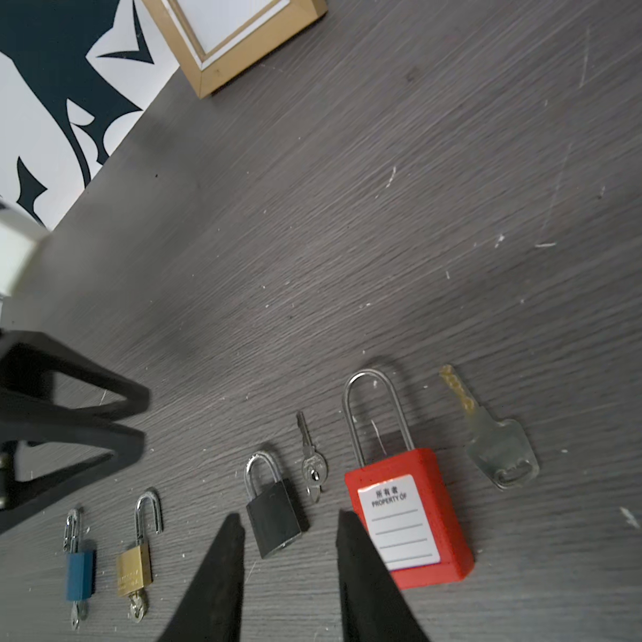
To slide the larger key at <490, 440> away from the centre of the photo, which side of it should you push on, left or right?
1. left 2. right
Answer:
1
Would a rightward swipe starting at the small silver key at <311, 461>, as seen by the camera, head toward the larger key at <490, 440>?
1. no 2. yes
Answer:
2
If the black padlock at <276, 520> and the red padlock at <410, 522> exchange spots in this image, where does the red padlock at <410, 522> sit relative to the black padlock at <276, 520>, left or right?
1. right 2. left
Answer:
2
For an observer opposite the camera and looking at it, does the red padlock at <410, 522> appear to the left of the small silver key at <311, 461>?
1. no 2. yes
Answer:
2
